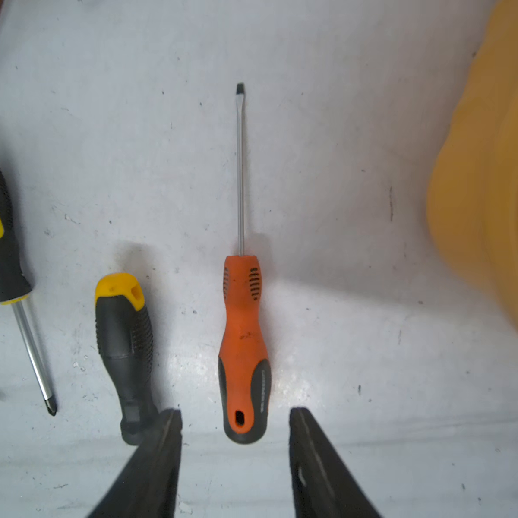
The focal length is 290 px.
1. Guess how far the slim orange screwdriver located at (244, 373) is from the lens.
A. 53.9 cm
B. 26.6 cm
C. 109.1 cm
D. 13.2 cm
D
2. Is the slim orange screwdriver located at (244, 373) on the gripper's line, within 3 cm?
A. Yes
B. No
A
